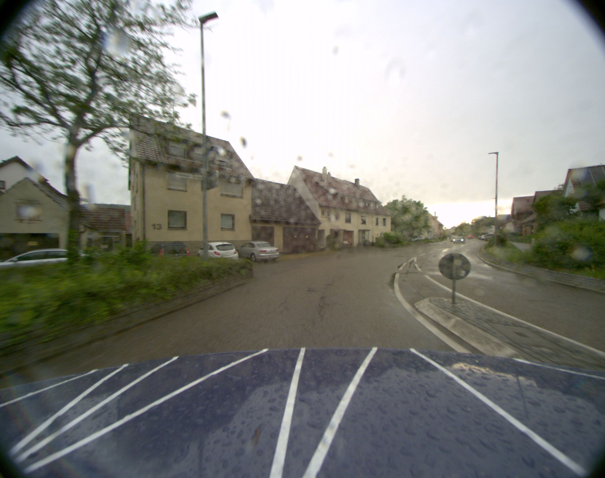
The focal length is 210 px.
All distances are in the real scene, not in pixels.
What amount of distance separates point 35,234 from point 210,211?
909 cm

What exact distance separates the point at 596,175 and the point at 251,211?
3548cm

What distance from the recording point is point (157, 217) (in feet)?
48.3

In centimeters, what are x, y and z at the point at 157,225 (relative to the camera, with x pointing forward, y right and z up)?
(1478, -1015, 112)

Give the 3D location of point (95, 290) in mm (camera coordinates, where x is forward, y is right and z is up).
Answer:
(4260, -4169, -992)

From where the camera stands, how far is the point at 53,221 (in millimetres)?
11675

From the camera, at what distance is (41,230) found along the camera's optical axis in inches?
449

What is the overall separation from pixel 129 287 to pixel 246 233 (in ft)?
48.7

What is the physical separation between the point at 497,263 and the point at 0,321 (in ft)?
61.2

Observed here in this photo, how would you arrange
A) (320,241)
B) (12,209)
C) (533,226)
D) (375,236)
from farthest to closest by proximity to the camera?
(533,226)
(375,236)
(320,241)
(12,209)

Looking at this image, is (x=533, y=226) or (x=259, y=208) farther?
(x=533, y=226)

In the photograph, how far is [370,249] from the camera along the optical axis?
27.2 metres

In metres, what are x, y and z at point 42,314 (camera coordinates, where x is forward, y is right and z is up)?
(3.05, -3.75, -1.06)

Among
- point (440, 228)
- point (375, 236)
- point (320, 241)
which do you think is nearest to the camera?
point (320, 241)

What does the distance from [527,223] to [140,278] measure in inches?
2450

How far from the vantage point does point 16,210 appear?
10835 mm

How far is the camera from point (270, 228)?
2081 cm

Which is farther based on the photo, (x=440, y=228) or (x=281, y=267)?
(x=440, y=228)

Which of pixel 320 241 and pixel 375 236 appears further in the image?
pixel 375 236

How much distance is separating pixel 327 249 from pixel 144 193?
59.5 feet

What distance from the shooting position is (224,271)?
6.68 m

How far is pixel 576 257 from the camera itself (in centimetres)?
846

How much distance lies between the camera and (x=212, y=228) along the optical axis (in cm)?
1716
